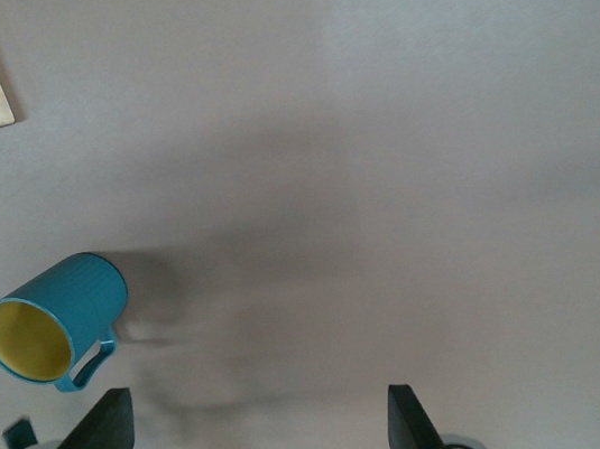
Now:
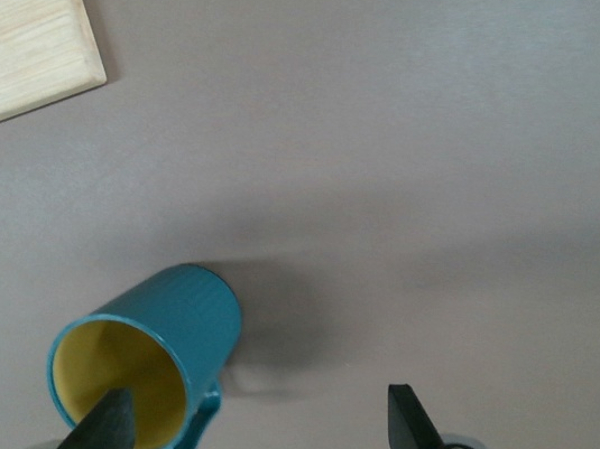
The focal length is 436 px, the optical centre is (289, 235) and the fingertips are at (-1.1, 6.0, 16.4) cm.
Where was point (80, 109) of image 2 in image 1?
out of view
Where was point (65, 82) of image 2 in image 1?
out of view
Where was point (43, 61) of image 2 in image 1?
out of view
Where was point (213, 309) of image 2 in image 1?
[101, 289]
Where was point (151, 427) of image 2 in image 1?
[53, 366]
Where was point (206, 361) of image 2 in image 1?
[90, 328]
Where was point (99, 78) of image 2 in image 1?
[7, 122]
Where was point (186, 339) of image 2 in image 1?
[75, 315]
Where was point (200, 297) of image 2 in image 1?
[90, 281]
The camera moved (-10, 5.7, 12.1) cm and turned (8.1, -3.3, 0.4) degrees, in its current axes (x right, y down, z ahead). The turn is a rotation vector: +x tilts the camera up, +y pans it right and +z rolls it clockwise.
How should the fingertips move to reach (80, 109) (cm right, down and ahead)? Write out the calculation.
In image 1: out of view, so can't triangulate
Estimated depth ~ 28.8 cm
Right of the camera ~ -14.0 cm
Down from the camera ~ -8.5 cm
From the fingertips = (right, down, depth) - fingertips = (-14.0, -8.5, 28.8) - (-1.1, 6.0, 16.4) = (-12.9, -14.5, 12.4) cm
Is that point where the fingertips would close? no
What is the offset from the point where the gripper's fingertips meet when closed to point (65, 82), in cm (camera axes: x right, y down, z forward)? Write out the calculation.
In image 1: out of view, so can't triangulate
Estimated depth ~ 27.5 cm
Right of the camera ~ -14.3 cm
Down from the camera ~ -9.8 cm
From the fingertips = (right, down, depth) - fingertips = (-14.3, -9.8, 27.5) - (-1.1, 6.0, 16.4) = (-13.2, -15.8, 11.1) cm
Is that point where the fingertips would close? no
